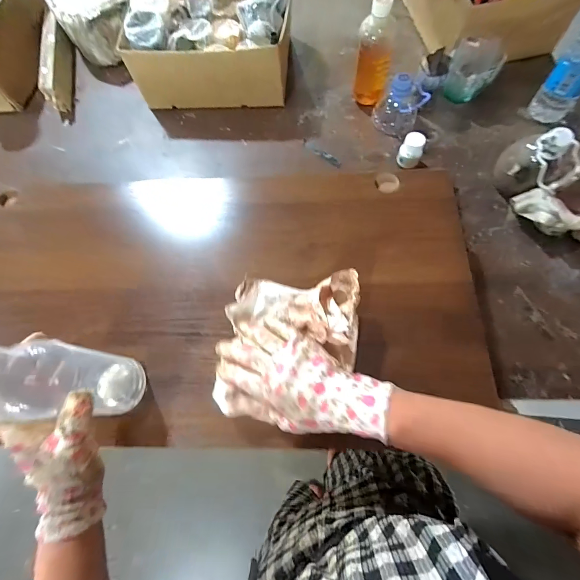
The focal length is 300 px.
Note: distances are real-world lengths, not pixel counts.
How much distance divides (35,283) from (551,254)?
0.874 metres

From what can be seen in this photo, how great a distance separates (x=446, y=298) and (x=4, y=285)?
0.662 metres

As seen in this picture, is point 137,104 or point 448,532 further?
point 137,104

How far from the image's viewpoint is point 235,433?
354 millimetres

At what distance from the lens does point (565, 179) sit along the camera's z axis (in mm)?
474

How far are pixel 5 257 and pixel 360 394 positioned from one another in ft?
1.903

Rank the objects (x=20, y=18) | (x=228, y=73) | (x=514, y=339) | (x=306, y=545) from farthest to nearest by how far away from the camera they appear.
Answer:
(x=20, y=18) → (x=228, y=73) → (x=514, y=339) → (x=306, y=545)

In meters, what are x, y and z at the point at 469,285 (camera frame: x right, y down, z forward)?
(0.220, -0.005, 0.371)

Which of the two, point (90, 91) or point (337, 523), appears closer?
point (337, 523)

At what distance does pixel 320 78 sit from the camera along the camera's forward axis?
0.670 metres

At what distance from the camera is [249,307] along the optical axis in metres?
0.386

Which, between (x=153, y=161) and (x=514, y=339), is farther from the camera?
(x=153, y=161)

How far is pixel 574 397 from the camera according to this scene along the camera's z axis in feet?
1.465

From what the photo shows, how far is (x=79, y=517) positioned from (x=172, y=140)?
25.20 inches

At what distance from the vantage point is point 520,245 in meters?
0.527

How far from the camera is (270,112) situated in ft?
2.134

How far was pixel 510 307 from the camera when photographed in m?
0.476

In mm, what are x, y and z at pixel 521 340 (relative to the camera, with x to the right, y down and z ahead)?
(347, 76, 456)

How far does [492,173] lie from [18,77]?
3.327 feet

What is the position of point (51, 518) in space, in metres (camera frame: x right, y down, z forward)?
(-0.200, 0.192, 0.255)

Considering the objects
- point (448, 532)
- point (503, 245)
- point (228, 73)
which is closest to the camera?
point (448, 532)

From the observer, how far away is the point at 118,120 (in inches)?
25.81

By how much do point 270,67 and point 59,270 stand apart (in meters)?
0.533
